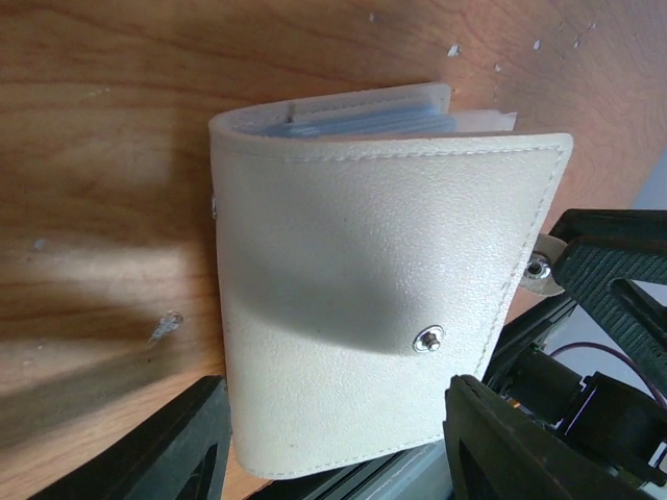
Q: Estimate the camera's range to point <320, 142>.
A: Approximately 6.9 cm
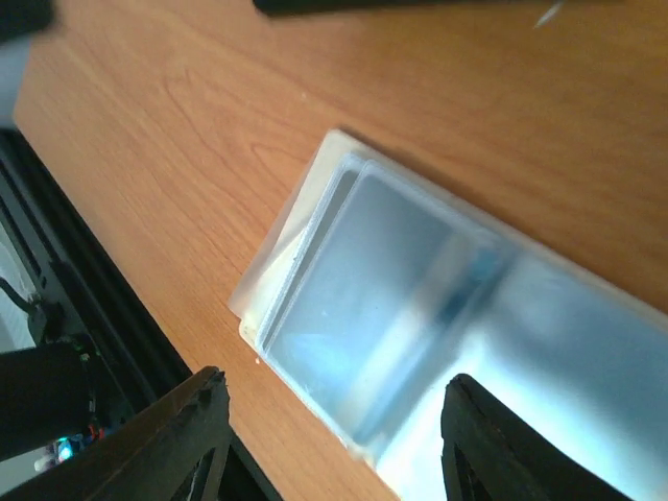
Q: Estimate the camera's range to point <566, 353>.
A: Approximately 11.7 cm
